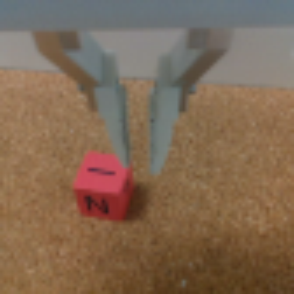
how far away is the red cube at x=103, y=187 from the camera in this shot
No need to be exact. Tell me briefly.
About 26 cm.

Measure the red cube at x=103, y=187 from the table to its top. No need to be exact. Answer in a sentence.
It's 4 cm tall.

